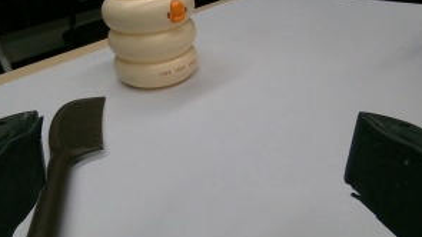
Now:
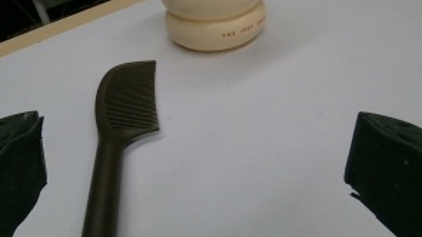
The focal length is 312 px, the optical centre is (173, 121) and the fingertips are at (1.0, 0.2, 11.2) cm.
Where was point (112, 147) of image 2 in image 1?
[61, 163]
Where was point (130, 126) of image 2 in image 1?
[79, 146]
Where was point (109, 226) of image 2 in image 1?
[54, 220]
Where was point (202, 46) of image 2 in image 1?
[144, 84]
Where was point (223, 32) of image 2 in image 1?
[161, 71]
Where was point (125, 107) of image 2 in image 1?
[75, 132]
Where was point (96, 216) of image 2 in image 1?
[43, 212]
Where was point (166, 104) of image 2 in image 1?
[111, 130]
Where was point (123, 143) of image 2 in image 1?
[71, 161]
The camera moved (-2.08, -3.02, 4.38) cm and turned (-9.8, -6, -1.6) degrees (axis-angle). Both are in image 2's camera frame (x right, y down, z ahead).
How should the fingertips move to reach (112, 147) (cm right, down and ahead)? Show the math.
In image 1: (61, 163)
Lens distortion: small
Without the rotation = (61, 163) rotated by (9.8, 6, 1.6) degrees = (97, 106)
Parallax in y = 106 - 147 = -41 px
Pixels from centre = 106 - 121 = -15 px
Depth = (focal length * move down - pixels from centre * move ahead) / parallax = (312 * (-3.02) - (-15) * 4.38) / (-41) = (-942.24 - (-65.7)) / (-41) = -876.54 / (-41) = 21.4 cm
Right of the camera = (x - centre x) * depth / focal length = (112 - 173) * 21.4 / 312 = -4.2 cm
Down from the camera = (y - centre y) * depth / focal length = (147 - 121) * 21.4 / 312 = 1.8 cm
From the fingertips = (right, down, depth) - fingertips = (-4.2, 1.8, 21.4) - (1.0, 0.2, 11.2) = (-5.2, 1.6, 10.2) cm
If I closed now, would that point be between the fingertips? no
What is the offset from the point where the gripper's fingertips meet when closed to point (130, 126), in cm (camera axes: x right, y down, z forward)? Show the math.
In image 1: (79, 146)
Lens distortion: small
Without the rotation = (79, 146) rotated by (9.8, 6, 1.6) degrees = (114, 90)
Parallax in y = 90 - 126 = -36 px
Pixels from centre = 90 - 121 = -31 px
Depth = (focal length * move down - pixels from centre * move ahead) / parallax = (312 * (-3.02) - (-31) * 4.38) / (-36) = (-942.24 - (-135.78)) / (-36) = -806.46 / (-36) = 22.4 cm
Right of the camera = (x - centre x) * depth / focal length = (130 - 173) * 22.4 / 312 = -3.1 cm
Down from the camera = (y - centre y) * depth / focal length = (126 - 121) * 22.4 / 312 = 0.4 cm
From the fingertips = (right, down, depth) - fingertips = (-3.1, 0.4, 22.4) - (1.0, 0.2, 11.2) = (-4.1, 0.2, 11.2) cm
If I closed now, would that point be between the fingertips? no
